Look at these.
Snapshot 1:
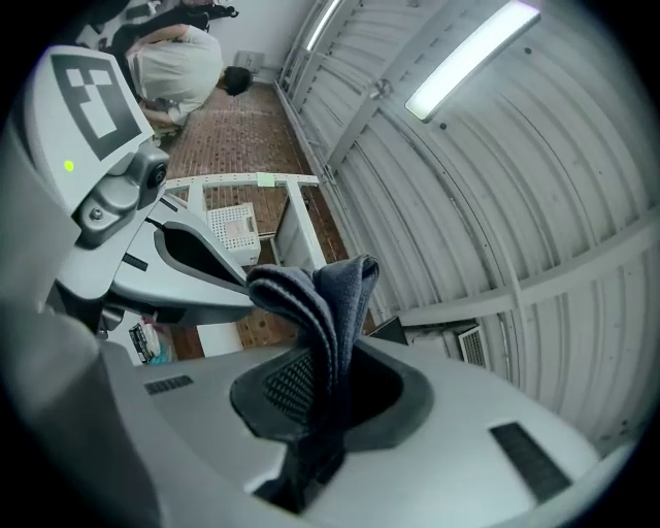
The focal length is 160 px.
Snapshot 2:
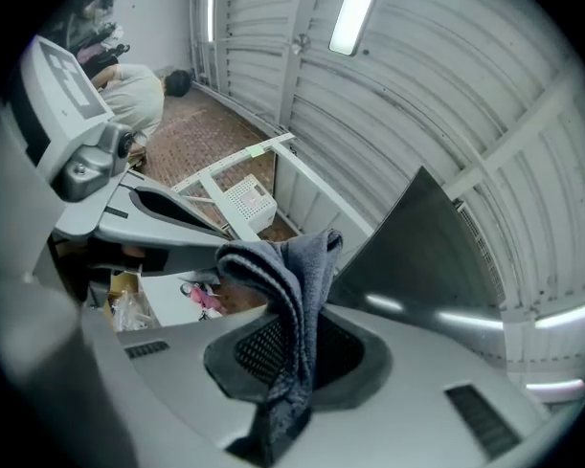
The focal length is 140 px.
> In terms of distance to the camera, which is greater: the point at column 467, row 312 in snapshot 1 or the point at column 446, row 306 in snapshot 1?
The point at column 446, row 306 in snapshot 1.
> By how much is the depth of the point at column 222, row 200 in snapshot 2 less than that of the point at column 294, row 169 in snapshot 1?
1118 millimeters.
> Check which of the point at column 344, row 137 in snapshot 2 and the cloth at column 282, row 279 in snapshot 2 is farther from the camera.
The point at column 344, row 137 in snapshot 2.
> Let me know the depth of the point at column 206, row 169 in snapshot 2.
615 millimeters.
